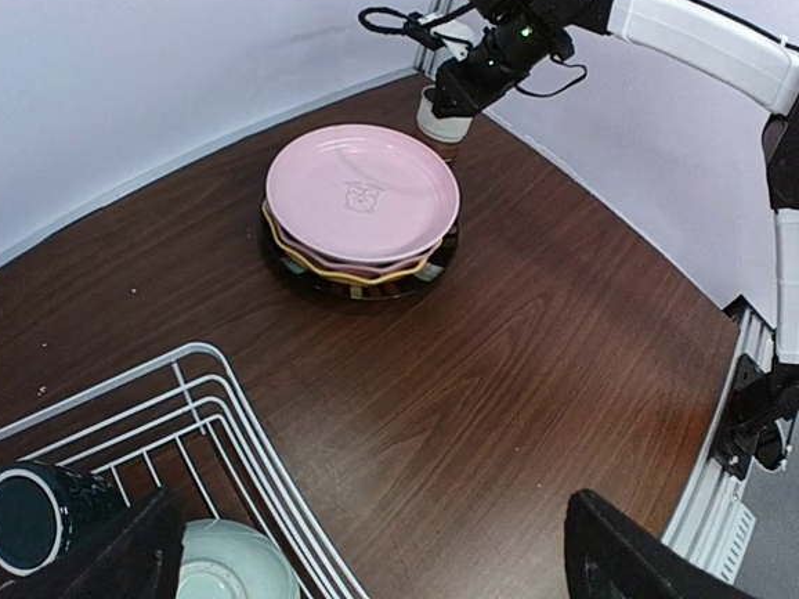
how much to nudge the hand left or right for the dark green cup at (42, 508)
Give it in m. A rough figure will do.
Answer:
About 0.20 metres left.
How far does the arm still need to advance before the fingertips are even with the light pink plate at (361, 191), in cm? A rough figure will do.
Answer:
Approx. 43 centimetres.
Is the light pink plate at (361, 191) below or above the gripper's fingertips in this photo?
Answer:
The light pink plate at (361, 191) appears above the gripper's fingertips in the photo.
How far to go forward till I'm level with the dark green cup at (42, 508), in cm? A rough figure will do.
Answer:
Around 7 centimetres forward.
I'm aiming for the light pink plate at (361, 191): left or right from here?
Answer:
Should be left.
